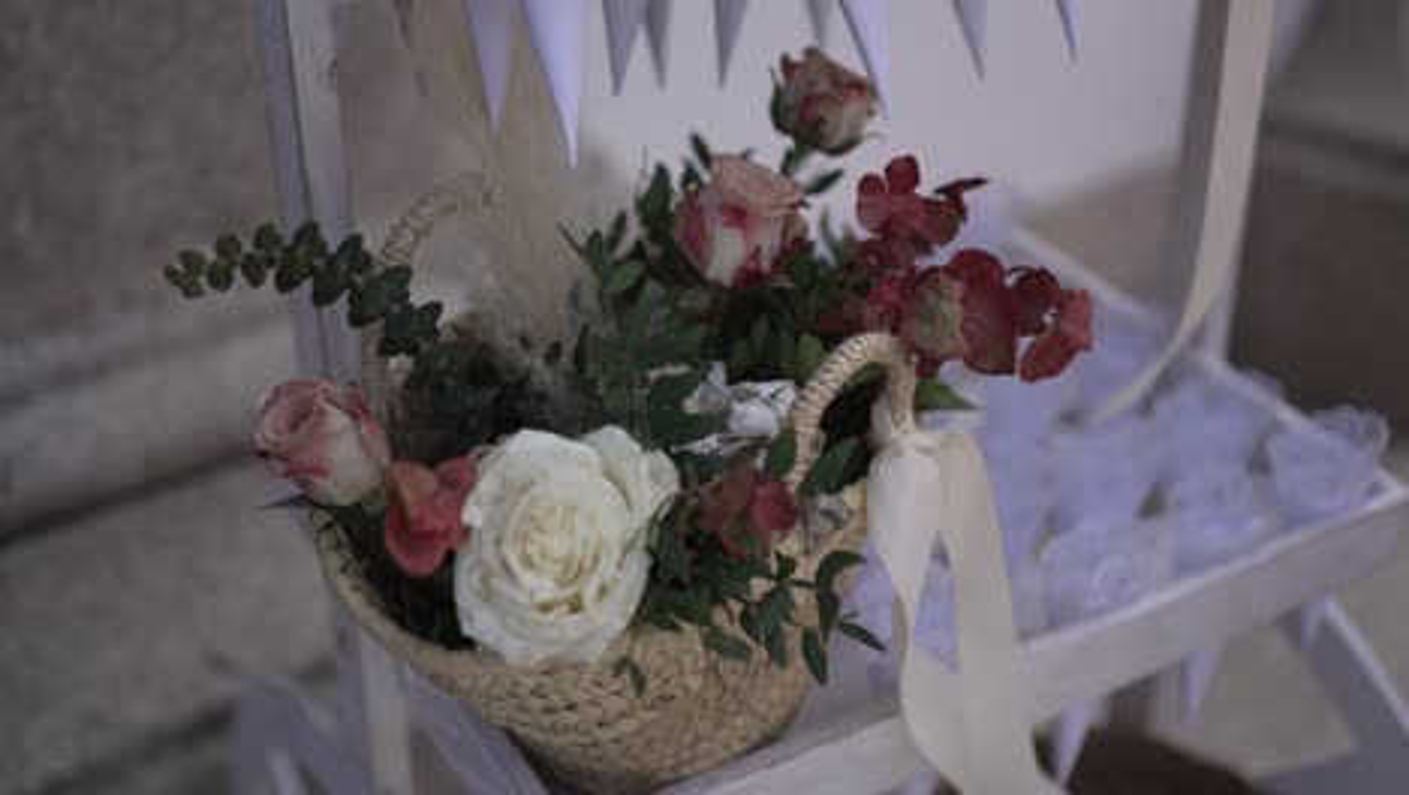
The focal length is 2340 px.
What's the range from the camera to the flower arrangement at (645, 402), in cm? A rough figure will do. Close to 89 cm.
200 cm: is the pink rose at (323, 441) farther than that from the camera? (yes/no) no
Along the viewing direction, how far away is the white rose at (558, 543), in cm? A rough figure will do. 82 cm or so.
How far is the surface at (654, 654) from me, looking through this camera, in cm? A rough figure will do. The surface at (654, 654) sits about 88 cm away.
